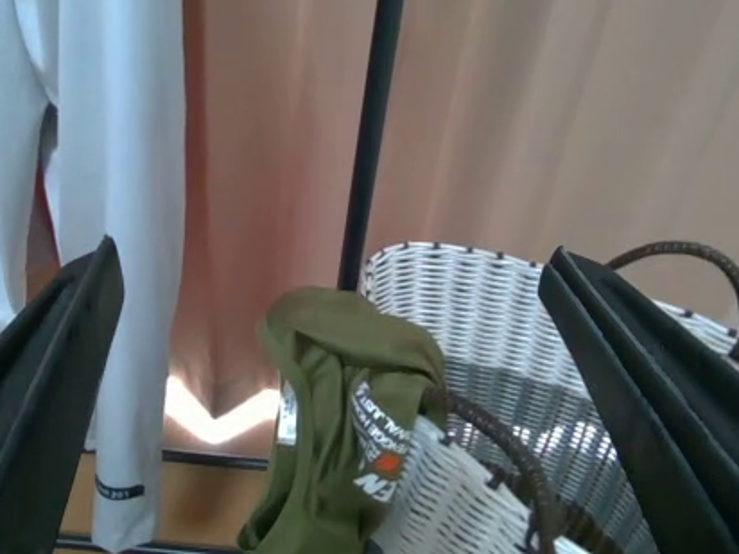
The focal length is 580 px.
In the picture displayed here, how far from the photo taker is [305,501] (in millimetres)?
461

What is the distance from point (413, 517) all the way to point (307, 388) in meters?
0.131

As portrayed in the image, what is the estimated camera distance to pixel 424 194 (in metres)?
0.868

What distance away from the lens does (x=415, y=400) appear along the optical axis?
16.17 inches

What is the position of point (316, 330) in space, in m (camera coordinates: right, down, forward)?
(-0.040, 0.040, 0.431)

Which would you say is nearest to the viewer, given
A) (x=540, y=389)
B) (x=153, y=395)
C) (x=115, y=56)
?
(x=115, y=56)

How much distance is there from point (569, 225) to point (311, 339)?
0.634 meters

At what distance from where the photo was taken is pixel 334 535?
467 millimetres

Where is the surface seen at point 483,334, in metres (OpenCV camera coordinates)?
(0.135, 0.070, 0.724)

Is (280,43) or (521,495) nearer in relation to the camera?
(521,495)

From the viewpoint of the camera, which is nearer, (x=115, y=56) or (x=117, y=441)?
(x=115, y=56)

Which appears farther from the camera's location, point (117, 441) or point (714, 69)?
point (714, 69)

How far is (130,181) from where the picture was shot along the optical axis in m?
0.401

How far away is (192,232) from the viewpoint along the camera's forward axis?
0.786 meters

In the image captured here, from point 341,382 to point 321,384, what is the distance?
1.5 centimetres

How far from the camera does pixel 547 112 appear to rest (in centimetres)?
82.5

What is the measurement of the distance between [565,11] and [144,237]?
0.597 m

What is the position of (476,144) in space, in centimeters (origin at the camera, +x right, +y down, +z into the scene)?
(14.4, -18.2, 83.4)

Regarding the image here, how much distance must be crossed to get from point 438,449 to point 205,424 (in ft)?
2.002

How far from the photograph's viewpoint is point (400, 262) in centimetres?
72.1

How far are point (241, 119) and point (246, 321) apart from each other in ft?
1.055

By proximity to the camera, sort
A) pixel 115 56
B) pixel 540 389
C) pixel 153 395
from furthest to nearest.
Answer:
pixel 540 389
pixel 153 395
pixel 115 56

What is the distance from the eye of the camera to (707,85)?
84.1cm
